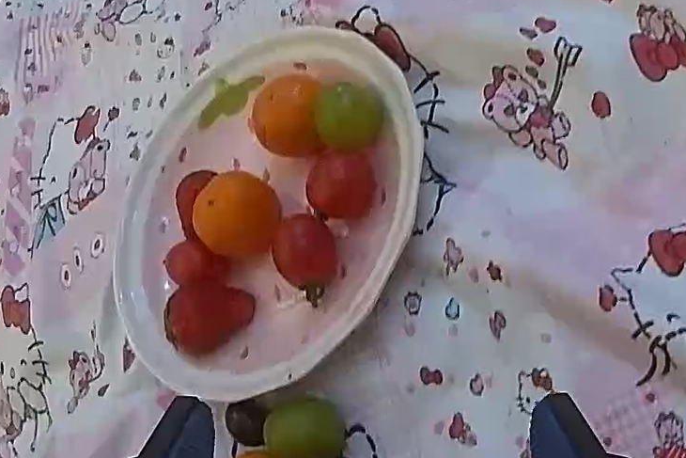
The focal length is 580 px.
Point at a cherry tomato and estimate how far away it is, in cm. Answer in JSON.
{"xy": [339, 184], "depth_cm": 25.7}
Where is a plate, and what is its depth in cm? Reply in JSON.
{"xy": [292, 333], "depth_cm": 26.8}
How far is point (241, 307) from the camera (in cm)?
28.4
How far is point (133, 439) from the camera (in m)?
0.293
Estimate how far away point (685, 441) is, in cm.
15.4
